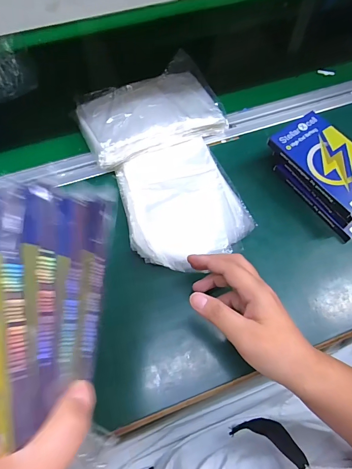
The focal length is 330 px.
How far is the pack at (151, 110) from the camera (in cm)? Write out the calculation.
Opposite edges: (88, 147), (211, 88)
True span ≈ 18.9 cm
Apparent span = sqrt((211 - 88)^2 + (147 - 88)^2) = 136 px
Depth = focal length * true span / apparent span = 330 * 18.9 / 136 = 45.9 cm
